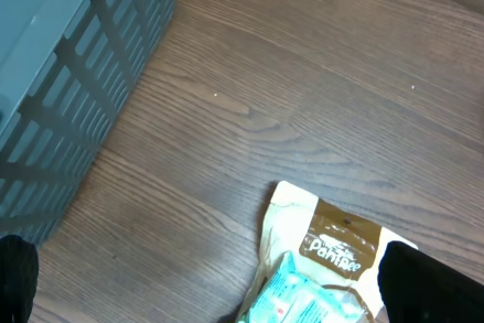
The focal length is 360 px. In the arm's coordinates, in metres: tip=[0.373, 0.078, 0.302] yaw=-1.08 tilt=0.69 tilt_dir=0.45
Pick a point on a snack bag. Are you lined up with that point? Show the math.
Snack bag: pixel (324, 245)
Spot straight below the gripper: (192, 224)
Gap right in the image ≈ 0.129 m
Gap up in the image ≈ -0.017 m
Image right, in the arm's axes = (cos(yaw), sin(yaw)) = (cos(-1.08), sin(-1.08)) = (0.471, -0.882)
Image up, in the arm's axes = (-sin(yaw), cos(yaw)) = (0.882, 0.471)
Move = gap right × image right + gap up × image up = 0.129 × (0.471, -0.882) + (-0.017) × (0.882, 0.471) = (0.046, -0.122) m
New position = tip + move = (0.373, 0.078) + (0.046, -0.122) = (0.419, -0.044) m
Distance to move = √(0.046² + (-0.122)²) = 0.130 m
Lined up (within 0.02 m)? 0.130 ≥ 0.02, so no
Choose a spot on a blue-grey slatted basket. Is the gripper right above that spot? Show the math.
Blue-grey slatted basket: pixel (10, 21)
Spot straight below the gripper: (192, 224)
Gap right in the image ≈ -0.219 m
Gap up in the image ≈ 0.231 m
Image right, in the arm's axes = (cos(yaw), sin(yaw)) = (cos(-1.08), sin(-1.08)) = (0.471, -0.882)
Image up, in the arm's axes = (-sin(yaw), cos(yaw)) = (0.882, 0.471)
Move = gap right × image right + gap up × image up = -0.219 × (0.471, -0.882) + 0.231 × (0.882, 0.471) = (0.101, 0.302) m
New position = tip + move = (0.373, 0.078) + (0.101, 0.302) = (0.474, 0.380) m
Distance to move = √(0.101² + 0.302²) = 0.318 m
Lined up (within 0.02 m)? 0.318 ≥ 0.02, so no
